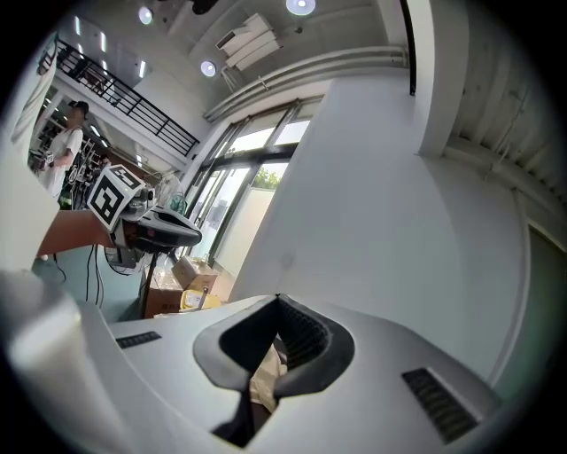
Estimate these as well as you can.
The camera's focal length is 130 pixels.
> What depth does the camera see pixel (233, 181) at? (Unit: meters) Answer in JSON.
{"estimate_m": 2.173}
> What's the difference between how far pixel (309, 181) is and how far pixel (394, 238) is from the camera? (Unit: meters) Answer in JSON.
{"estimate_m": 0.420}
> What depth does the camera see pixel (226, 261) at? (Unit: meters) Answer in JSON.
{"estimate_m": 1.696}
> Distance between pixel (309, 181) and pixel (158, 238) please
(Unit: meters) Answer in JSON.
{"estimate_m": 1.107}
